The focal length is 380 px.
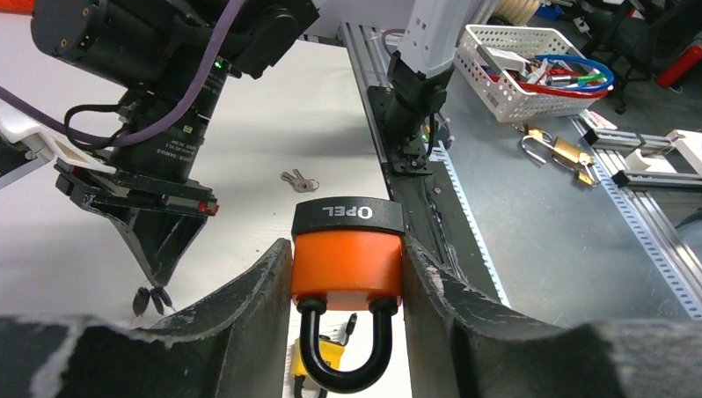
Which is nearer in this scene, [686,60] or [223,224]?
[223,224]

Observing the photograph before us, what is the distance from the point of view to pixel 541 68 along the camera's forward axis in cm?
79.2

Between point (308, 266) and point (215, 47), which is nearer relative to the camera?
point (308, 266)

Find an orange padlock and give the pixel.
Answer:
(347, 260)

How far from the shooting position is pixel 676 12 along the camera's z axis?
2440 millimetres

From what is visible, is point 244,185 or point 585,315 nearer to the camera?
point 244,185

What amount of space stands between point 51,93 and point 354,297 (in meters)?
0.544

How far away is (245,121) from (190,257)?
0.749ft

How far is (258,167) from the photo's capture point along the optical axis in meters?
0.513

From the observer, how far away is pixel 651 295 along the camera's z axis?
0.594 m

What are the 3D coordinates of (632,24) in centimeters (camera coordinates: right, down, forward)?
(200.5, -124.3, 265.6)

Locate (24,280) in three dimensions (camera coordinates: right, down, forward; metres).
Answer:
(-0.308, 0.077, 0.356)

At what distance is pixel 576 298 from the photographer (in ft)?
1.777

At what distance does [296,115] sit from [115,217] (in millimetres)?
360

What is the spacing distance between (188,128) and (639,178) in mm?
839

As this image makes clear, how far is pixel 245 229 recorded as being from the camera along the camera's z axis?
1.491ft

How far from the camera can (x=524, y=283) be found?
1.741ft

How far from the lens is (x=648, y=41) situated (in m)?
2.566
